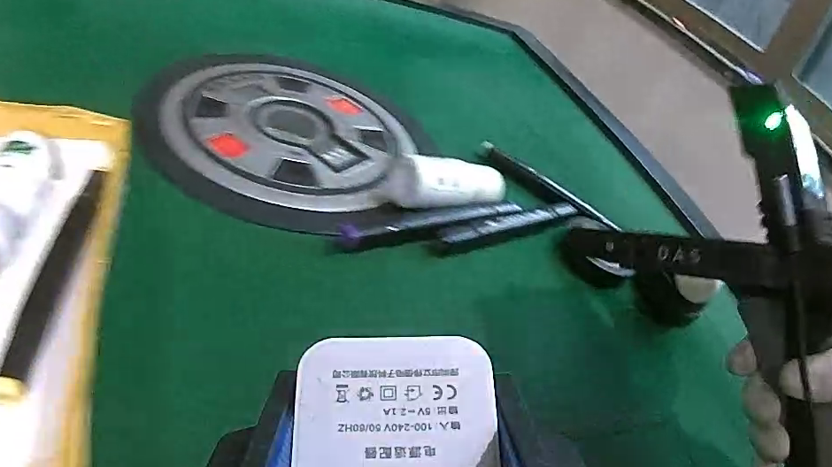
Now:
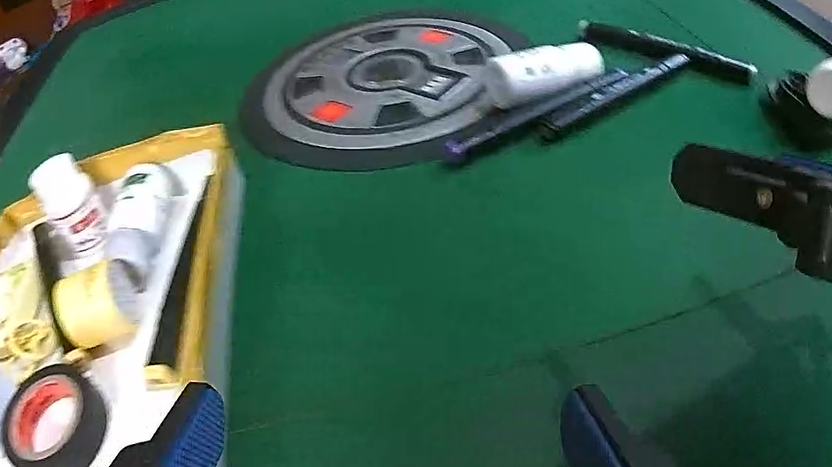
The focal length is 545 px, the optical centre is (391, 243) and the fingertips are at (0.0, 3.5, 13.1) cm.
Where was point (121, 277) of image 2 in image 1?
out of view
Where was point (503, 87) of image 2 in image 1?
[411, 186]
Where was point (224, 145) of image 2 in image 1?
[123, 147]
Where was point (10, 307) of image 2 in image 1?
out of view
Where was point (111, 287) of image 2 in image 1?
out of view
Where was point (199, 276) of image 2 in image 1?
[73, 288]
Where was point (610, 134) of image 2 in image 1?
[493, 264]
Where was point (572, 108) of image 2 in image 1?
[466, 227]
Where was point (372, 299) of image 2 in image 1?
[241, 370]
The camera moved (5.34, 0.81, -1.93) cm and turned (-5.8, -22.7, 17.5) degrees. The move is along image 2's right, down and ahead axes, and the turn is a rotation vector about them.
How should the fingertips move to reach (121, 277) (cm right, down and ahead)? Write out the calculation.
Same point in image 1: out of view, so can't triangulate
Depth: about 25.8 cm
Right of the camera: about -14.0 cm
Down from the camera: about 1.7 cm
Offset = (right, down, depth) - fingertips = (-14.0, 1.7, 25.8) - (0.0, 3.5, 13.1) = (-14.0, -1.8, 12.7) cm
Would the fingertips close on that exact spot? no
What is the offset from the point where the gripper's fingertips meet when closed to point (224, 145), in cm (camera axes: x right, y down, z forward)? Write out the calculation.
Same point in image 1: (123, 147)
Lens distortion: too large to triangulate
Depth: about 30.2 cm
Right of the camera: about -9.7 cm
Down from the camera: about -5.7 cm
Offset = (right, down, depth) - fingertips = (-9.7, -5.7, 30.2) - (0.0, 3.5, 13.1) = (-9.7, -9.2, 17.1) cm
Would the fingertips close on that exact spot? no
